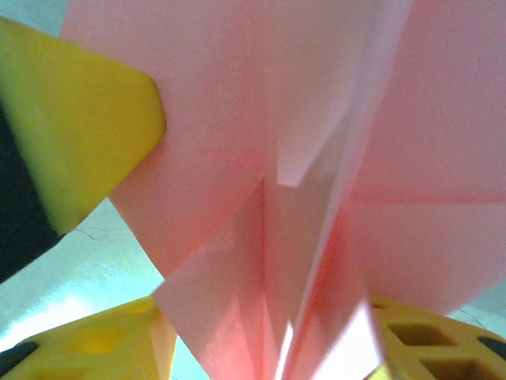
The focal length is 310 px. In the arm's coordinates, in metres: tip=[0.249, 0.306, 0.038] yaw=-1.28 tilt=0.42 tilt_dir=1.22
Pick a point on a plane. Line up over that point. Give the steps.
Plane: pixel (300, 199)
Where the gripper would land: (254, 308)
Offset right in the picture ≈ 0.013 m
Offset up in the picture ≈ 0.035 m
Picture right, in the arm's axes = (cos(yaw), sin(yaw)) = (cos(-1.28), sin(-1.28)) = (0.287, -0.958)
Picture up, in the arm's axes = (-sin(yaw), cos(yaw)) = (0.958, 0.287)
Move = offset right · picture right + offset up · picture up = 0.013 · (0.287, -0.958) + 0.035 · (0.958, 0.287) = (0.037, -0.002) m
Target = tip + move = (0.249, 0.306) + (0.037, -0.002) = (0.286, 0.304) m
Distance to move = √(0.037² + (-0.002)²) = 0.037 m
Lined up already (within 0.02 m)? 0.037 ≥ 0.02, so no
